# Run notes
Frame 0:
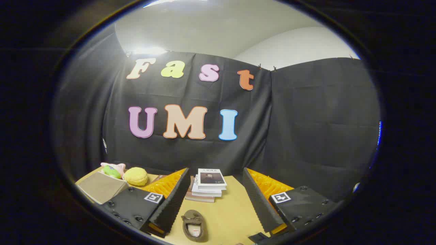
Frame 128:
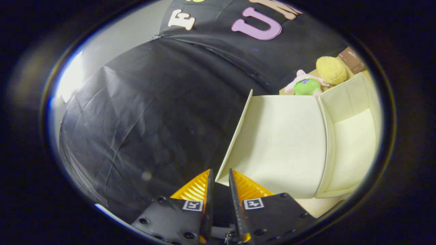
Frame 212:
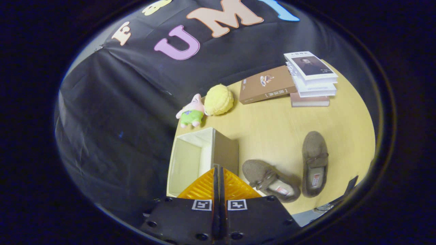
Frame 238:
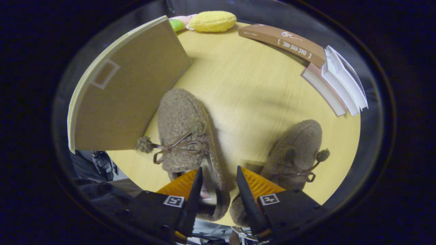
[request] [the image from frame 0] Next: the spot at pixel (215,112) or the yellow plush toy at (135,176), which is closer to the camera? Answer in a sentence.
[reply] Out of the spot at pixel (215,112) and the yellow plush toy at (135,176), closest to the camera is the yellow plush toy at (135,176).
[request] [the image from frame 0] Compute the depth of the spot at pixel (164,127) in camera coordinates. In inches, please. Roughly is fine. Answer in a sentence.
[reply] The image puts the spot at pixel (164,127) at a depth of 36 inches.
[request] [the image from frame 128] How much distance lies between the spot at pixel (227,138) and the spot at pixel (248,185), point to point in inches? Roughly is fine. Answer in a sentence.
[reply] Between the spot at pixel (227,138) and the spot at pixel (248,185), the distance is 18 inches.
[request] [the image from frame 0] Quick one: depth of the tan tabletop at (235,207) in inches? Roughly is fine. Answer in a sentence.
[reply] By my estimate, the tan tabletop at (235,207) is 16 inches from the camera.
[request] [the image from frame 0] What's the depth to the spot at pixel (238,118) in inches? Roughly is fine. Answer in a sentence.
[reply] The range from the camera to the spot at pixel (238,118) is 43 inches.
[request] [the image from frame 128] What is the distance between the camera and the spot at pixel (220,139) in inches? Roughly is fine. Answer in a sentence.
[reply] Along the camera's viewing axis, the spot at pixel (220,139) is 21 inches out.
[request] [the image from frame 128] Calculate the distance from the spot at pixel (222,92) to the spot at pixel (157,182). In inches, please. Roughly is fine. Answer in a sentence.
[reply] Measured point to point, the spot at pixel (222,92) and the spot at pixel (157,182) are 25 inches apart.
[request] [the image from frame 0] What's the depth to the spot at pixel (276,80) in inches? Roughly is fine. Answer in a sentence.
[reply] In camera coordinates, the spot at pixel (276,80) has a depth of 43 inches.
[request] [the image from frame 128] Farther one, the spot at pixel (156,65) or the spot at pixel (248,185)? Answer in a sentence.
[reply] Between the spot at pixel (156,65) and the spot at pixel (248,185), the one lying at greater depth is the spot at pixel (156,65).
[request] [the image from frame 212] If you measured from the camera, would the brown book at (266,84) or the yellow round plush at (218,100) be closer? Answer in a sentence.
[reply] Of the brown book at (266,84) and the yellow round plush at (218,100), the lower depth value goes to the brown book.
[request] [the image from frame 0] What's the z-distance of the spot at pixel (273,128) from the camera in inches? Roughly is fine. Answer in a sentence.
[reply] The spot at pixel (273,128) has a depth from the camera of 44 inches.
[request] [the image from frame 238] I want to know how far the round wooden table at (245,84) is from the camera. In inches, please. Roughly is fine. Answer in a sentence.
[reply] The camera sees the round wooden table at (245,84) at a depth of 8 inches.
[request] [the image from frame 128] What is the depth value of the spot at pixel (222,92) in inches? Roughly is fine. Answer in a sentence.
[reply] The distance between the lens and the spot at pixel (222,92) is 25 inches.
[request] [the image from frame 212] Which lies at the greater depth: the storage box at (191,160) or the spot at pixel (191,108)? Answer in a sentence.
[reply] Looking at the storage box at (191,160) and the spot at pixel (191,108), the one further back is the spot at pixel (191,108).
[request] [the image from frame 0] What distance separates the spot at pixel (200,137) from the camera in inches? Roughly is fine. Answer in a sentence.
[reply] The spot at pixel (200,137) is at a depth of 39 inches.
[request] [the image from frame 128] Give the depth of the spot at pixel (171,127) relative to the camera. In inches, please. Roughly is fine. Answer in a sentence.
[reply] The camera sees the spot at pixel (171,127) at a depth of 18 inches.
